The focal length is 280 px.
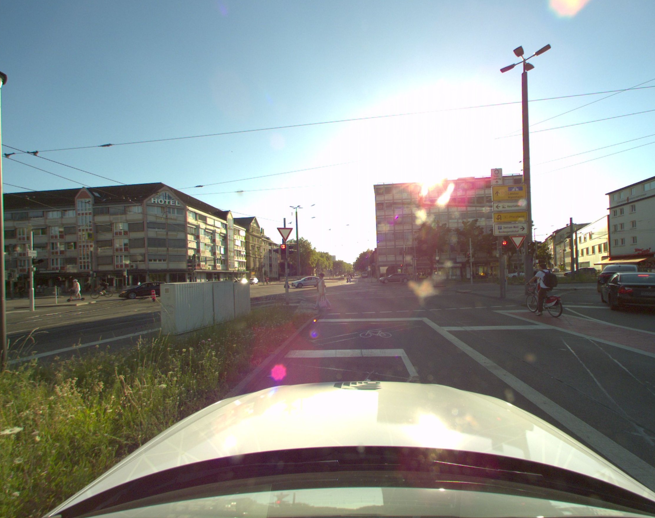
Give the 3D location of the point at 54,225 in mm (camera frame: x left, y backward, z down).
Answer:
(51304, -59539, -6088)

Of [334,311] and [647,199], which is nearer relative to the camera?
[334,311]

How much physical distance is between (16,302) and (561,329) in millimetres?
32369

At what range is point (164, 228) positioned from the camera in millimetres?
57825

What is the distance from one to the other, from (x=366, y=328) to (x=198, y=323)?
417 centimetres

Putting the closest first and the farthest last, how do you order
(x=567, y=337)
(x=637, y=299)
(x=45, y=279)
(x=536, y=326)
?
(x=567, y=337)
(x=536, y=326)
(x=637, y=299)
(x=45, y=279)

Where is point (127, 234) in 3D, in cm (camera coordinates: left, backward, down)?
(3681, -5708, -432)

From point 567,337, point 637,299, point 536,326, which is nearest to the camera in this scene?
point 567,337

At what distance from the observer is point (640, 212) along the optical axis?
149ft

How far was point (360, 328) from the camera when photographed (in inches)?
303

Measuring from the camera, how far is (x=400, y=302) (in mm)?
14151

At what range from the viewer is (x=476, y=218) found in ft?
160

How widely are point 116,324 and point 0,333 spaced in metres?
3.07

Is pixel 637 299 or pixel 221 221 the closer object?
pixel 637 299

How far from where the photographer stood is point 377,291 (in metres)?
23.2

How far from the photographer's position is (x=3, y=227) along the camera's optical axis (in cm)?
6199

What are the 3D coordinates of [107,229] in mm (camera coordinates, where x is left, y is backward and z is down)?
(40705, -57675, -5232)

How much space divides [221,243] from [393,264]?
44.1 meters

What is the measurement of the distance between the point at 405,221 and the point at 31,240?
7319 cm

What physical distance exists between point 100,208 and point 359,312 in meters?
64.6

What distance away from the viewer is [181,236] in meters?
59.4

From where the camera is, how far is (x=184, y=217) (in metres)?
59.8

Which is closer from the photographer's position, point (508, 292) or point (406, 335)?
point (406, 335)
